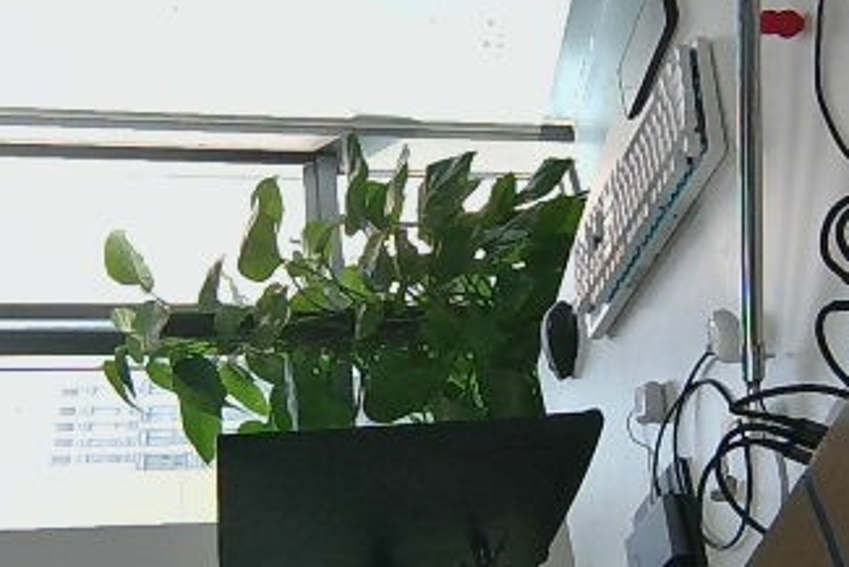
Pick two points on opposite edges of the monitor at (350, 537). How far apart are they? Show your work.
True size ≈ 31.6 cm
Edges: (216, 546), (563, 525)
Size in the image = √((563 - 216)² + (546 - 525)²) = 348 px
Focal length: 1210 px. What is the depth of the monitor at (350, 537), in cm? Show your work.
Distance = focal length · true size / size in the image = 1210 · 31.6 / 348 = 109.9 cm
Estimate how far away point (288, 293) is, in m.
3.13
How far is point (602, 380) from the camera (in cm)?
147.5
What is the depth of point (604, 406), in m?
1.47
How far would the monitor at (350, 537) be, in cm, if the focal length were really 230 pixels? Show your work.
Distance = focal length · true size / size in the image = 230 · 31.6 / 348 = 20.9 cm
